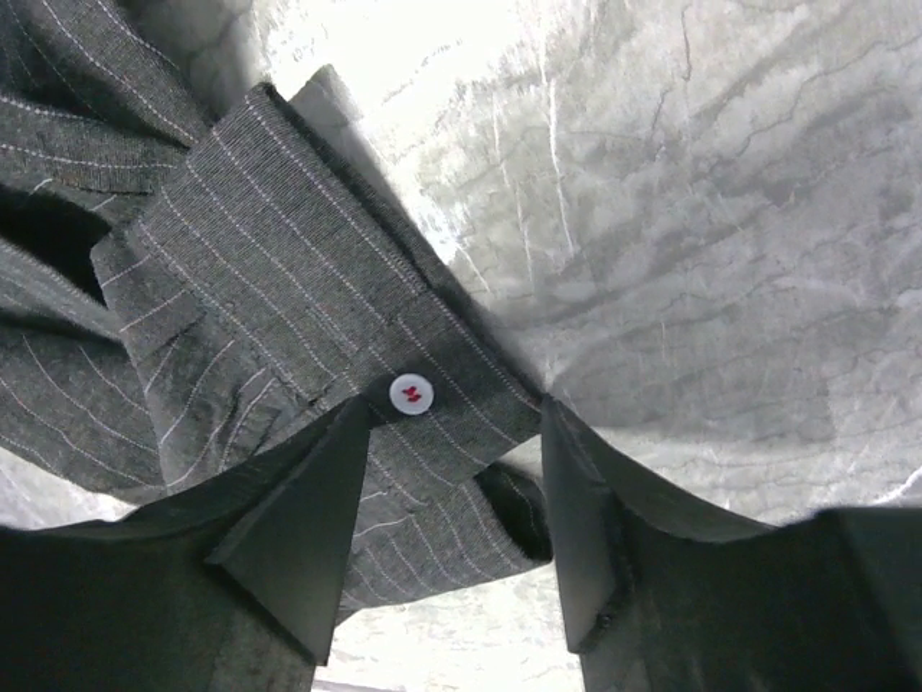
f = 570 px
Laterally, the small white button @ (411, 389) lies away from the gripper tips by 0.011 m left.
